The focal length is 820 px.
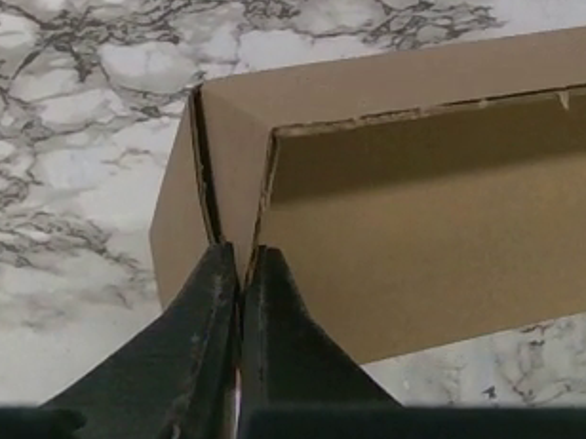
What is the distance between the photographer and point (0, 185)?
1.070ft

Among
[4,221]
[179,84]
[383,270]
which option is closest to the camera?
[383,270]

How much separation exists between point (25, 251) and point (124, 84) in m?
0.079

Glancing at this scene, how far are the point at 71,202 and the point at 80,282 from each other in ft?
0.106

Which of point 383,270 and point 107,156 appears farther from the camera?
point 107,156

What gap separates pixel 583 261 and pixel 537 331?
189 mm

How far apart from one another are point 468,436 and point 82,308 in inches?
12.16

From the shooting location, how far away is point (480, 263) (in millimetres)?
186

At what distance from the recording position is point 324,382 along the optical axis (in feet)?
0.288

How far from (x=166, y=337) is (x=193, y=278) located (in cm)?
2.6

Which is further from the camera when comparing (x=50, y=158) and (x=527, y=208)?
(x=50, y=158)

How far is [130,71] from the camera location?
13.46 inches

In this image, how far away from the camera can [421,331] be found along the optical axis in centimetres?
18.4

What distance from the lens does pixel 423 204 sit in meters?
0.183

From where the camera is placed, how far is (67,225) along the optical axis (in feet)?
1.084

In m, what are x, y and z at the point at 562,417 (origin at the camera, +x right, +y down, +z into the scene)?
(0.011, 0.008, 0.034)

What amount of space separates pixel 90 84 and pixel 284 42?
0.281 feet

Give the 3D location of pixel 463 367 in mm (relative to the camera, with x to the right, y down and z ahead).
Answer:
(73, 63, 361)

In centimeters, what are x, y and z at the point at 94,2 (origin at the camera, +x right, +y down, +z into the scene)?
(-8.4, -9.2, 34.2)

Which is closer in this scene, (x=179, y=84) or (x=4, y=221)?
(x=4, y=221)

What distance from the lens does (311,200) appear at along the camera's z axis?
17.6 centimetres

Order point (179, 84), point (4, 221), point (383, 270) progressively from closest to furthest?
point (383, 270) → point (4, 221) → point (179, 84)

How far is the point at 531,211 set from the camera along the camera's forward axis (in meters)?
0.188
